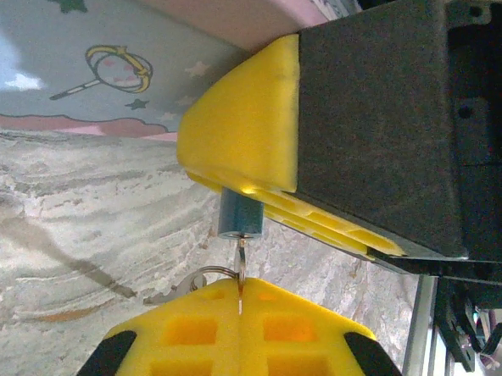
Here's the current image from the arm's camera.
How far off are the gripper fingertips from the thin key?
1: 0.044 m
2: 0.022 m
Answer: 1
